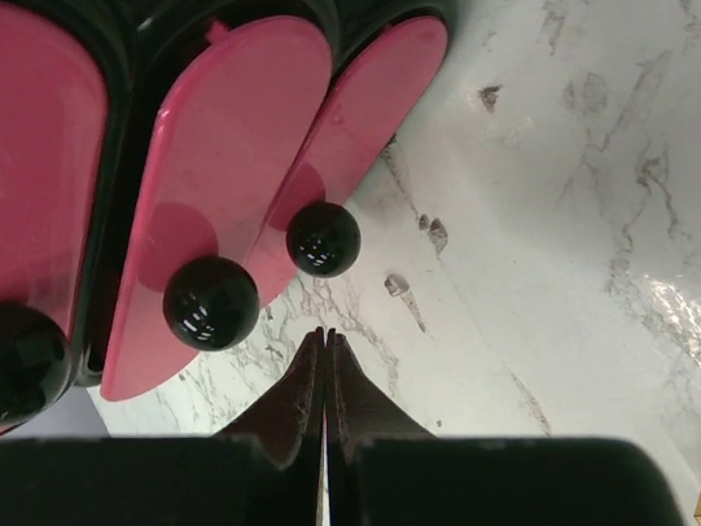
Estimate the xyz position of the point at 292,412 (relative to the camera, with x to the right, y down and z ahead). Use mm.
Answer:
(-10, 26, 87)

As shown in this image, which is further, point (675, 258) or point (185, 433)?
point (185, 433)

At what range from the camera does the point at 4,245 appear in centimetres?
11.0

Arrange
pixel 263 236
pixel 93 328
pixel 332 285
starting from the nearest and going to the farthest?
1. pixel 93 328
2. pixel 263 236
3. pixel 332 285

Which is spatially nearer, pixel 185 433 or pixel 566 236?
pixel 566 236

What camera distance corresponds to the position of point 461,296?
0.21m

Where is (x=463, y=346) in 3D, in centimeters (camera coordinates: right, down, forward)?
(4.8, 3.6, 21.9)

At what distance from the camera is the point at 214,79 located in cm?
10.8

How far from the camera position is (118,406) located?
1.851 ft

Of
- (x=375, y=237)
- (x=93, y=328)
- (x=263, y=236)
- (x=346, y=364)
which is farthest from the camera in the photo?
(x=375, y=237)

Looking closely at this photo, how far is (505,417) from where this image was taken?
0.22 meters

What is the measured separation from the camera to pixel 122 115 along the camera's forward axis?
0.333 ft

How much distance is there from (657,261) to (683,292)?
0.47 inches

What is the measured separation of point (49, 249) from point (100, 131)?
0.04 m

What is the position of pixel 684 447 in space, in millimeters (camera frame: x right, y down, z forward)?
(112, 62, 171)

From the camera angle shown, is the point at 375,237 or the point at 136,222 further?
the point at 375,237

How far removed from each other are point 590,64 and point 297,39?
3.67 inches

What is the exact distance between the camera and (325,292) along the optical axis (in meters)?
0.27

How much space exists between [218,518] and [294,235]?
0.553 feet

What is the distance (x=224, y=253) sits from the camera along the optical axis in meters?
0.17

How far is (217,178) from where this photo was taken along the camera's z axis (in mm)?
137

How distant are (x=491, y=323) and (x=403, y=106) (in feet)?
0.30

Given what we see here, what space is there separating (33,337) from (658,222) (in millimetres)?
179
